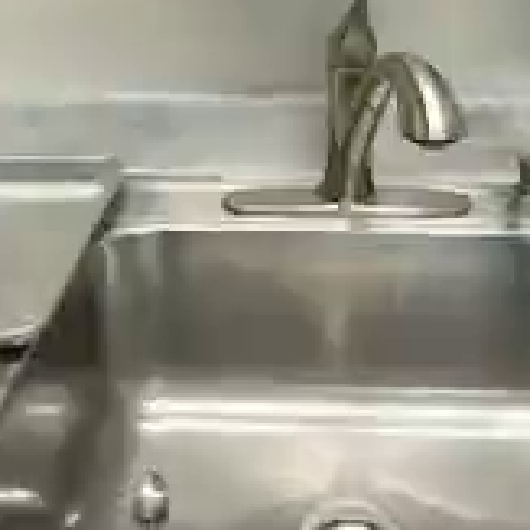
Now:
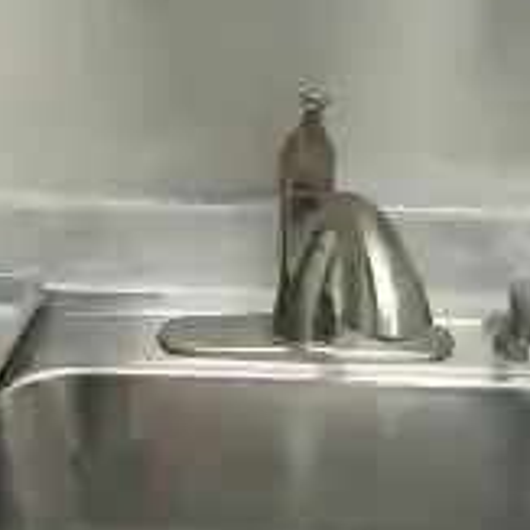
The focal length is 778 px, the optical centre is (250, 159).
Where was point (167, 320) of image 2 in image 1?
[230, 191]
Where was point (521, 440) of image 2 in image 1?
[528, 282]
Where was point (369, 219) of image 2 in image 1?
[417, 61]
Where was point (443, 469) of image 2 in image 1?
[465, 305]
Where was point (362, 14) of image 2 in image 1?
out of view
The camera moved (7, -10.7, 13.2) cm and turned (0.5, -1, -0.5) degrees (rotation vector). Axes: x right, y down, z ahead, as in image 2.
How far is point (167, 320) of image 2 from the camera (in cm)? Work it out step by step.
In image 1: (230, 191)
Lens distortion: small
Without the rotation = (230, 191) rotated by (-0.5, 1, 0.5) degrees = (243, 198)
Parallax in y = 198 - 320 = -122 px
Pixels from centre = 198 - 159 = 39 px
Depth = (focal length × move down - pixels from centre × move ahead) / parallax = (778 × (-10.7) - 39 × 13.2) / (-122) = (-8324.6 - 514.8) / (-122) = -8839.4 / (-122) = 72.5 cm
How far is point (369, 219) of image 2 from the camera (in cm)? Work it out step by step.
In image 1: (417, 61)
Lens distortion: small
Without the rotation = (417, 61) rotated by (-0.5, 1, 0.5) degrees = (432, 69)
Parallax in y = 69 - 219 = -150 px
Pixels from centre = 69 - 159 = -90 px
Depth = (focal length × move down - pixels from centre × move ahead) / parallax = (778 × (-10.7) - (-90) × 13.2) / (-150) = (-8324.6 - (-1188)) / (-150) = -7136.6 / (-150) = 47.6 cm
